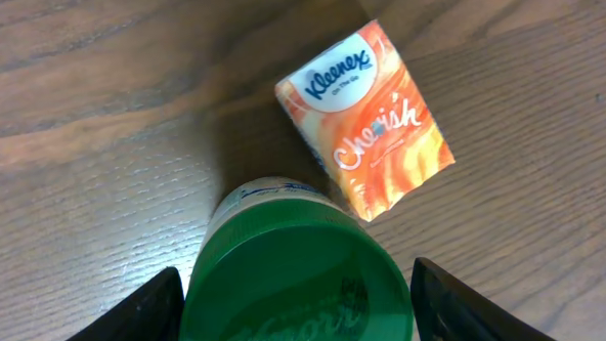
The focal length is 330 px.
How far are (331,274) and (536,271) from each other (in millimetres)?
176

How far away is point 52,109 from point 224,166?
0.083 meters

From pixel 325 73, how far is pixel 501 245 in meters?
0.146

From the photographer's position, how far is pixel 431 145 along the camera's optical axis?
14.9 centimetres

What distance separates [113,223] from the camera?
158mm

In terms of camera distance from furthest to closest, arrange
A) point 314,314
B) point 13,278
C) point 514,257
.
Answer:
point 514,257
point 13,278
point 314,314

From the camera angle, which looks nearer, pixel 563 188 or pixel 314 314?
pixel 314 314

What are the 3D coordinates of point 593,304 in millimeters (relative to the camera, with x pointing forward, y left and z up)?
(210, -178, -83)

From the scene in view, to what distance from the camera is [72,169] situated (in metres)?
0.153

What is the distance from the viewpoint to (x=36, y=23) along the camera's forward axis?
0.144 metres

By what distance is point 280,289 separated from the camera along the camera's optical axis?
8.6 centimetres

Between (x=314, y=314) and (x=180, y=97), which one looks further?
(x=180, y=97)

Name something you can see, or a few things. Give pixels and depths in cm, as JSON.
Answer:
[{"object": "round green-lidded jar", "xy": [272, 244], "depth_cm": 8.5}, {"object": "orange Kleenex tissue pack", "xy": [366, 119], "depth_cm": 14.5}]

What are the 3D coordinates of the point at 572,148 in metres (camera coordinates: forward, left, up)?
(0.196, -0.155, 0.012)

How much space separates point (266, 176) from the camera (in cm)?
16.8

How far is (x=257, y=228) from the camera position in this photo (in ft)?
0.288

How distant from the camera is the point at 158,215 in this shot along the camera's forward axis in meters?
0.162

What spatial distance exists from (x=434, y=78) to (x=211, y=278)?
15.3cm
